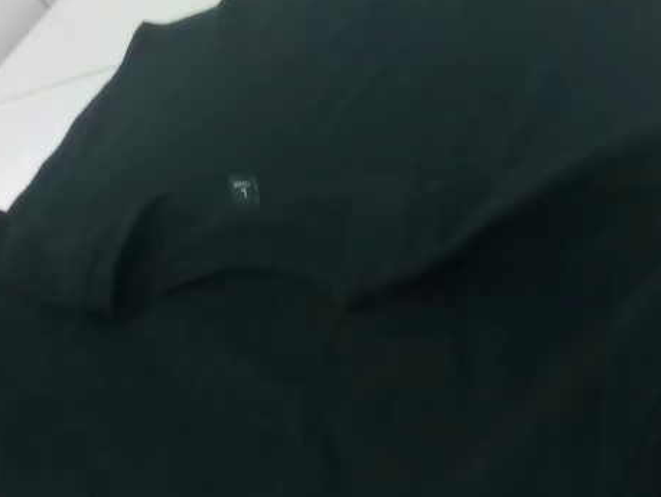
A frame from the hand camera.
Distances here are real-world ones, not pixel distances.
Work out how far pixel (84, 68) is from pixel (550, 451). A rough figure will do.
About 63 cm

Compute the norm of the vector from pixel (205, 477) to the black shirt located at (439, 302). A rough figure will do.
About 11 cm

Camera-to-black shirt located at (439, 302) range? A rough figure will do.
About 32 cm

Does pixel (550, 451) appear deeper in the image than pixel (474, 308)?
No

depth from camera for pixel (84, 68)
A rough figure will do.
About 77 cm

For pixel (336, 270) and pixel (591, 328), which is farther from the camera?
Pixel (336, 270)

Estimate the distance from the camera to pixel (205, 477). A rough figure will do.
About 32 cm

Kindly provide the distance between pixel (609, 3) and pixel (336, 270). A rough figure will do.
About 17 cm

